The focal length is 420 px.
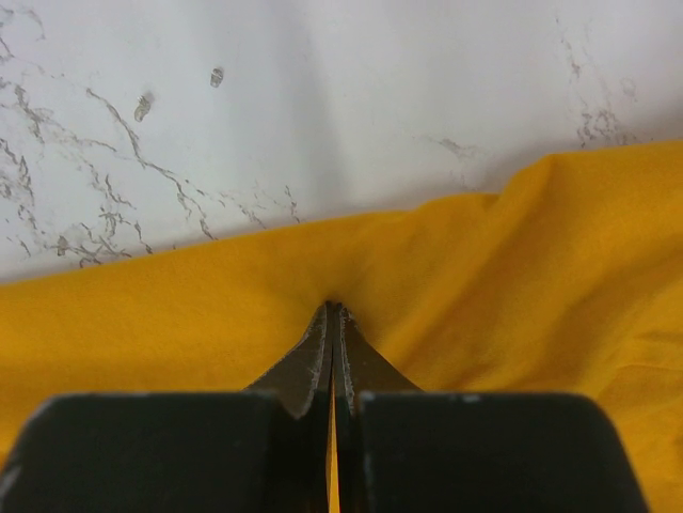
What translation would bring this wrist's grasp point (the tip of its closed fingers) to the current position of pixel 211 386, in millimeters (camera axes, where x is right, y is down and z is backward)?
(-44, 26, -1)

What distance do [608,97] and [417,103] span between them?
67mm

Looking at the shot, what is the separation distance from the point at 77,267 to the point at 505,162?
0.157 meters

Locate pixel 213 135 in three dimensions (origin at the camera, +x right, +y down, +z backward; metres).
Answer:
(-0.043, -0.042, -0.141)

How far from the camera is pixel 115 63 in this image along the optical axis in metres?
0.136

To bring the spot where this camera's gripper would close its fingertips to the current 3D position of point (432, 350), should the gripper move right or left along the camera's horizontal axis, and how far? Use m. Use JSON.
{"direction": "right", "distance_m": 0.035}

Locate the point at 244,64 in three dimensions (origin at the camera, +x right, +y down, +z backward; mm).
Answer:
(-31, -64, -138)

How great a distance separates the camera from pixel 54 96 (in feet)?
0.450

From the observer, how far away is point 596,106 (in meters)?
0.145

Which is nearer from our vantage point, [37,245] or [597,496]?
[597,496]

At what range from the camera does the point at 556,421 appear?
3.2 centimetres

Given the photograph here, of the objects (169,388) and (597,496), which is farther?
(169,388)

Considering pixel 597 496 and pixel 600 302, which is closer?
pixel 597 496

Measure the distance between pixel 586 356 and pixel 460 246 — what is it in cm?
5.9

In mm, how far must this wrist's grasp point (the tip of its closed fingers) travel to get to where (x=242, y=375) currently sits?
39

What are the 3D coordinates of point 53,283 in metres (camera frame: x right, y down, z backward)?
(-0.099, 0.009, -0.142)

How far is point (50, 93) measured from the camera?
0.137 m

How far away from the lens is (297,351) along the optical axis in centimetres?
10.2

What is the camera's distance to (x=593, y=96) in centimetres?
14.4

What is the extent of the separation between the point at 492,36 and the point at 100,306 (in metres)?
0.162

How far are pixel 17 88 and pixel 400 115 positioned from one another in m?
0.128

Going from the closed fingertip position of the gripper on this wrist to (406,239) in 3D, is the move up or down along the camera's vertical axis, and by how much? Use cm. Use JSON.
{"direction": "up", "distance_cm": 2.7}

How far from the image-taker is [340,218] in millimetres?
144

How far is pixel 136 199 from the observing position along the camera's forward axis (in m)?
0.144

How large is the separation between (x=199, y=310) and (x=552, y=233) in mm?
124
